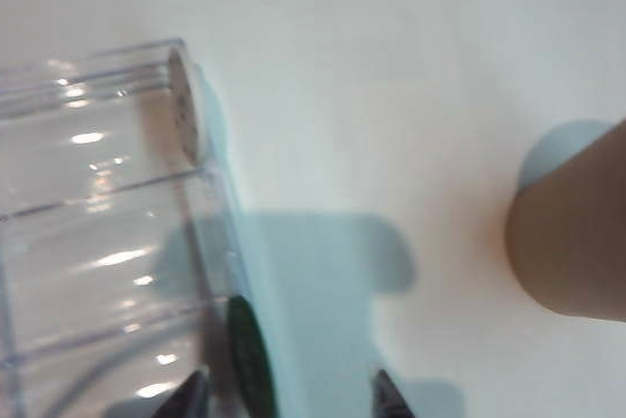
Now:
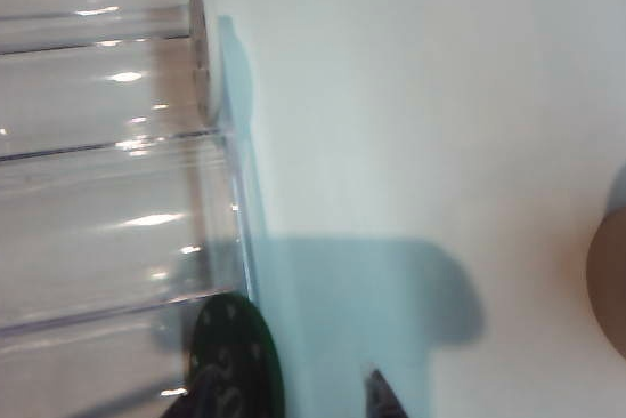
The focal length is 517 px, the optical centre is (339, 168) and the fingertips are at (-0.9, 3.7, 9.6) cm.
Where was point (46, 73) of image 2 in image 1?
[45, 135]
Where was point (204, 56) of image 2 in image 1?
[189, 114]
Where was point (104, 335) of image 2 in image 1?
[125, 345]
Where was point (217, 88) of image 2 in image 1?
[203, 139]
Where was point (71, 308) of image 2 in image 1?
[95, 327]
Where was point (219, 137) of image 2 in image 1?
[206, 174]
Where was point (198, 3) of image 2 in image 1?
[180, 69]
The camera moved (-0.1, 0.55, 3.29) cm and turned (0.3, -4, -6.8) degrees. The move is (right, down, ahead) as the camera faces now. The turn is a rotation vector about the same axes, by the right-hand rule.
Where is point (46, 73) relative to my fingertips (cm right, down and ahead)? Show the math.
Same point in image 1: (45, 135)
Lens distortion: small
With the camera's turn undone = (45, 135) rotated by (-0.3, 4, 6.8) degrees = (97, 108)
Parallax in x = 97 − 46 = 51 px
Pixels from centre = 97 − 339 = -242 px
Depth = (focal length × move right − pixels from centre × move ahead) ÷ parallax = (517 × (-0.1) − (-242) × 3.29) ÷ 51 = (-51.7 − (-796.18)) ÷ 51 = 744.48 ÷ 51 = 14.6 cm
Right of the camera = (x − centre x) × depth ÷ focal length = (46 − 339) × 14.6 ÷ 517 = -8.3 cm
Down from the camera = (y − centre y) × depth ÷ focal length = (73 − 168) × 14.6 ÷ 517 = -2.7 cm
From the fingertips = (right, down, depth) − fingertips = (-8.3, -2.7, 14.6) − (-0.9, 3.7, 9.6) = (-7.4, -6.4, 5.0) cm
Between the fingers? no
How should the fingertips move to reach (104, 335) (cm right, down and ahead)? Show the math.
Same point in image 1: (125, 345)
Lens distortion: small
With the camera's turn undone = (125, 345) rotated by (-0.3, 4, 6.8) degrees = (147, 319)
Parallax in x = 147 − 104 = 43 px
Pixels from centre = 147 − 339 = -192 px
Depth = (focal length × move right − pixels from centre × move ahead) ÷ parallax = (517 × (-0.1) − (-192) × 3.29) ÷ 43 = (-51.7 − (-631.68)) ÷ 43 = 579.98 ÷ 43 = 13.5 cm
Right of the camera = (x − centre x) × depth ÷ focal length = (104 − 339) × 13.5 ÷ 517 = -6.1 cm
Down from the camera = (y − centre y) × depth ÷ focal length = (335 − 168) × 13.5 ÷ 517 = 4.4 cm
From the fingertips = (right, down, depth) − fingertips = (-6.1, 4.4, 13.5) − (-0.9, 3.7, 9.6) = (-5.2, 0.7, 3.9) cm
Between the fingers? no
